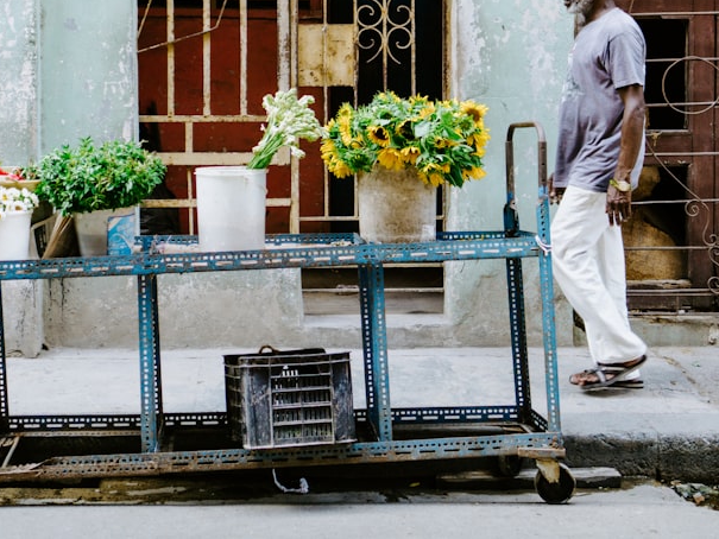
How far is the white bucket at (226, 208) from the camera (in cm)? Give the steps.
Edge pixels: (230, 166), (230, 251)
Physical size: about 33.2 cm
Apparent size = 251 - 166 = 85 px
Focal length: about 1110 px
Distance from the camera = focal length * physical size / apparent size = 1110 * 33.2 / 85 = 433.6 cm
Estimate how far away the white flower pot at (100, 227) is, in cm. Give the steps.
Edge pixels: (76, 236), (139, 228)
Physical size: about 24.9 cm
Apparent size = sqrt((139 - 76)^2 + (236 - 228)^2) = 64 px
Distance from the camera = focal length * physical size / apparent size = 1110 * 24.9 / 64 = 431.9 cm
